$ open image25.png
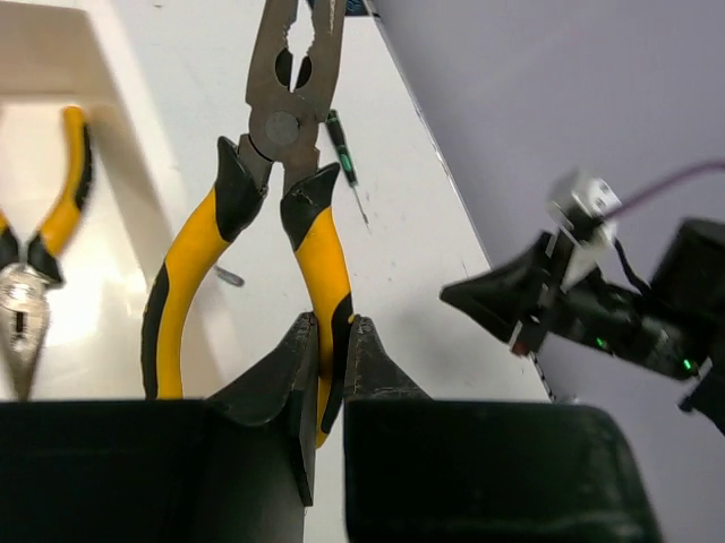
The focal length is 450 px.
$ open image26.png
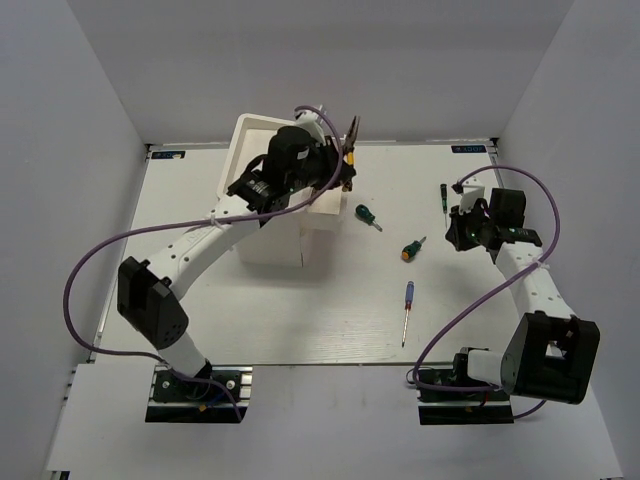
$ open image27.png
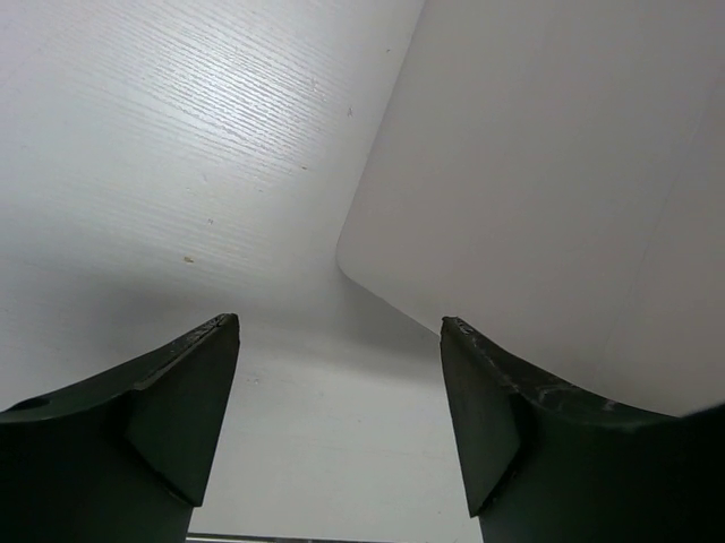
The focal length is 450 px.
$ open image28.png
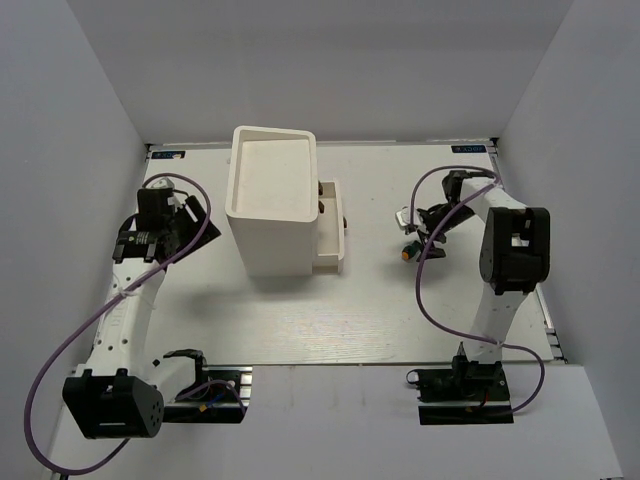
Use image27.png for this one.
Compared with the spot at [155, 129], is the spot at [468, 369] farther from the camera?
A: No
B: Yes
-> A
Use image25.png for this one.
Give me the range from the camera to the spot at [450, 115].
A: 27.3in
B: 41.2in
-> A
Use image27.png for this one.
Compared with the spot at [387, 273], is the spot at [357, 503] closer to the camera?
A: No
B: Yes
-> A
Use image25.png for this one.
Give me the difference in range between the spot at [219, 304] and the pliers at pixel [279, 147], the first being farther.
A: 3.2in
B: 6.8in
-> A
